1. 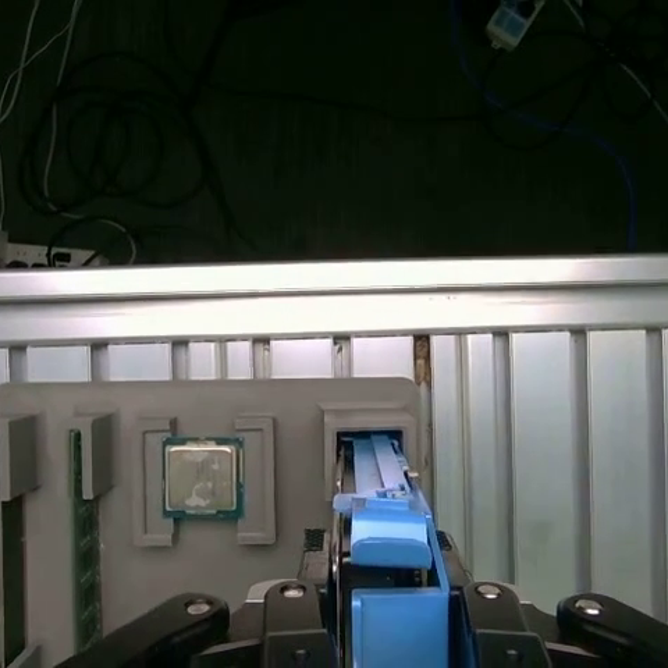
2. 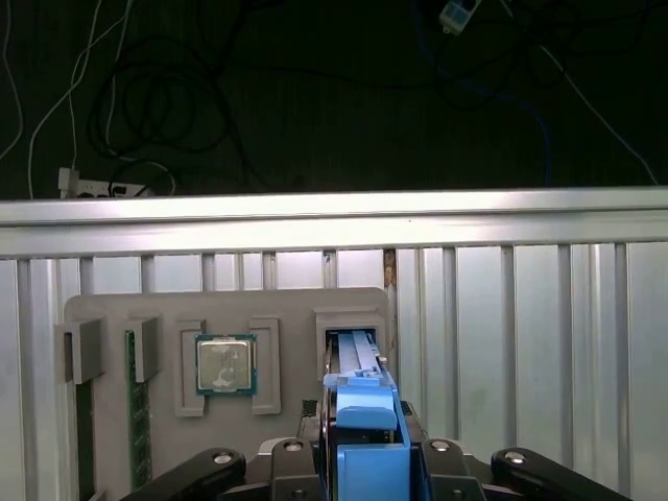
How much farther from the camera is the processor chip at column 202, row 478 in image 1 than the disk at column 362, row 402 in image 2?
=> 0.130 meters
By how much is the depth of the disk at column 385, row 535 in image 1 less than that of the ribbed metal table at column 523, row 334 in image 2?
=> 0.155 meters
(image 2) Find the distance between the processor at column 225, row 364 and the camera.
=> 0.254 meters
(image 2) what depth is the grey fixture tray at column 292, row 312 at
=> 0.266 meters
